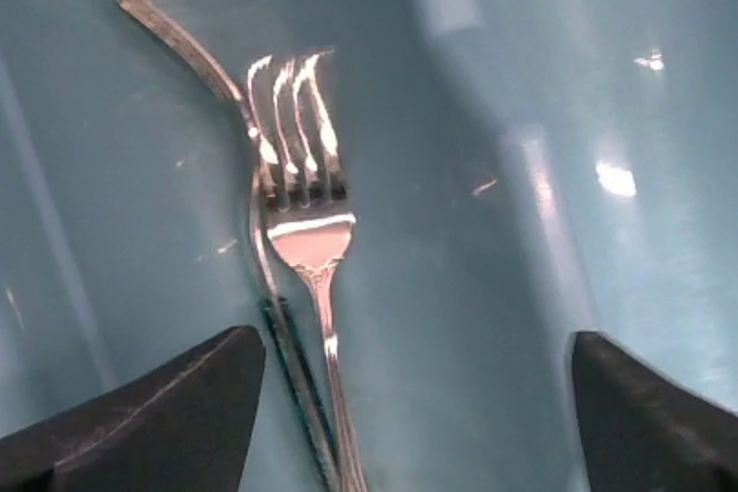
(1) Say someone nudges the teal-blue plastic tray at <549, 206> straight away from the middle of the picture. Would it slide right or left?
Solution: right
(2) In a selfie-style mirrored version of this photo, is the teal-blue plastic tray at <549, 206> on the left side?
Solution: yes
